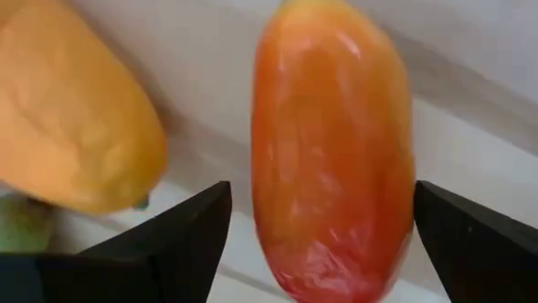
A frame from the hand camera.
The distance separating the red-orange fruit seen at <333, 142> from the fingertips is 3 cm.
